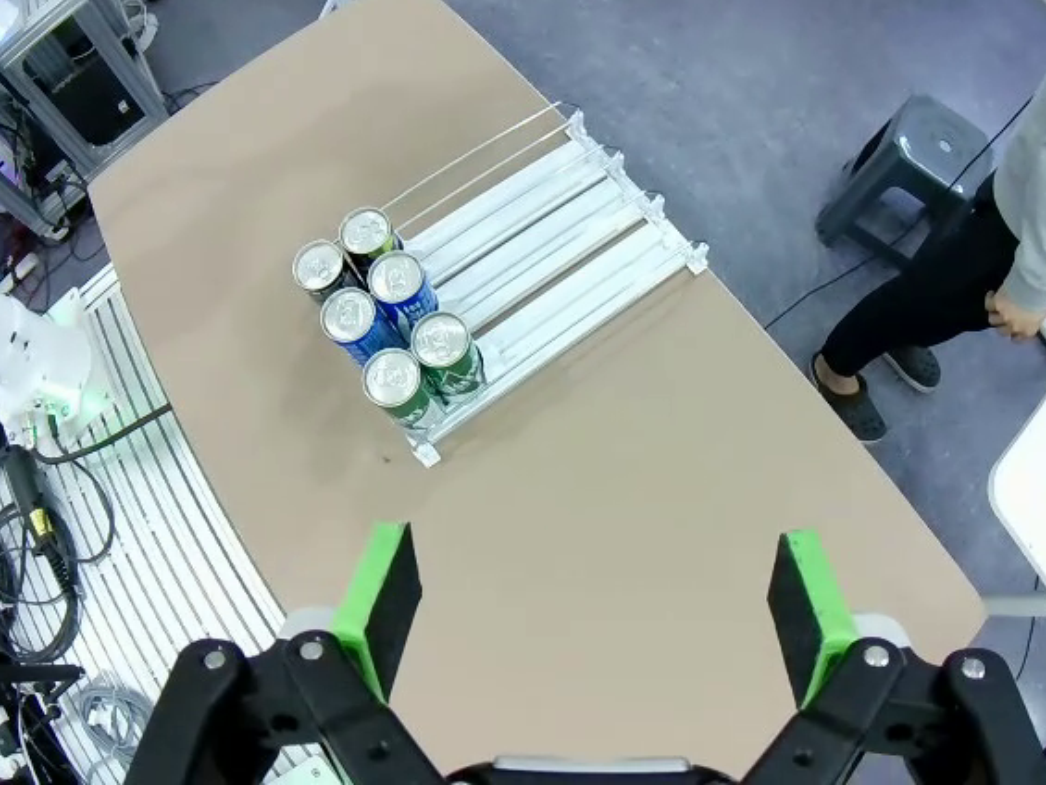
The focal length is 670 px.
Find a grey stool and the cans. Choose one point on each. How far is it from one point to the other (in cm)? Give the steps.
Grey stool: at (919, 165), depth: about 136.1 cm
Cans: at (386, 332), depth: about 60.3 cm
Offset across the image: about 104.6 cm
Depth offset = 136.1 - 60.3 = 75.8 cm
Distance = sqrt(offset across the image^2 + depth offset^2) = sqrt(104.6^2 + 75.8^2) = 129.2 cm
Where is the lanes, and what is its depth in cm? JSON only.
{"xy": [550, 230], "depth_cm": 74.7}
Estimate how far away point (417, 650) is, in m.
0.613
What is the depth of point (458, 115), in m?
0.802
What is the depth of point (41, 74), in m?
1.546
